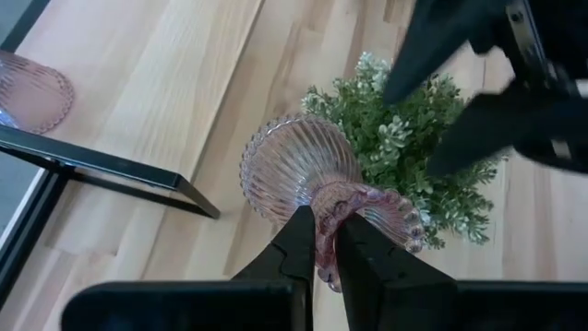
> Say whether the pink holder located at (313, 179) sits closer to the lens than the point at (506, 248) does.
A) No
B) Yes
B) Yes
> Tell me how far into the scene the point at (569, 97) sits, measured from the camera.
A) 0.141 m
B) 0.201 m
A) 0.141 m
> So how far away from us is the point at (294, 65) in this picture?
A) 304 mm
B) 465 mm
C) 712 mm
B) 465 mm
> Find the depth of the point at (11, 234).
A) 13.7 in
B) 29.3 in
A) 13.7 in
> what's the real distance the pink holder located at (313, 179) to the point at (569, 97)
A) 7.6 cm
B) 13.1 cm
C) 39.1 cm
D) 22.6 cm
B) 13.1 cm
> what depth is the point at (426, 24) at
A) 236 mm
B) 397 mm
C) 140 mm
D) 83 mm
C) 140 mm
